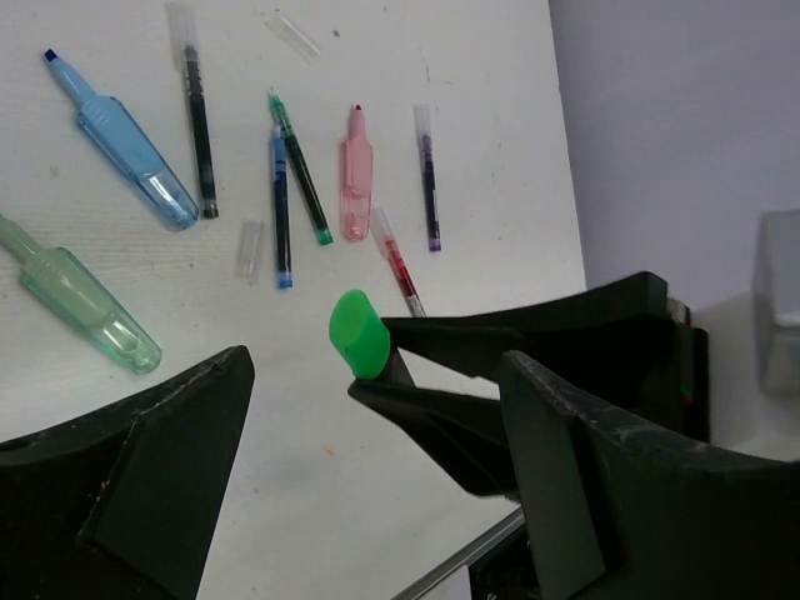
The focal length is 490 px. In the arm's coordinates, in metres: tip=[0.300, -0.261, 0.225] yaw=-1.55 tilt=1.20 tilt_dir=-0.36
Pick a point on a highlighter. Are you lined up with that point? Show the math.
Highlighter: pixel (356, 335)
Spot straight below the gripper: (150, 369)
Gap right in the image: about 0.022 m
Gap up in the image: about 0.012 m
Image right, in the arm's axes = (cos(yaw), sin(yaw)) = (cos(-1.55), sin(-1.55)) = (0.021, -1.000)
Image up, in the arm's axes = (-sin(yaw), cos(yaw)) = (1.000, 0.021)
Move = gap right * image right + gap up * image up = 0.022 * (0.021, -1.000) + 0.012 * (1.000, 0.021) = (0.012, -0.022) m
Goal = tip + move = (0.300, -0.261) + (0.012, -0.022) = (0.312, -0.283) m
Distance to move = sqrt(0.012^2 + (-0.022)^2) = 0.025 m
Lined up (within 0.02 m)? 0.025 >= 0.02, so no
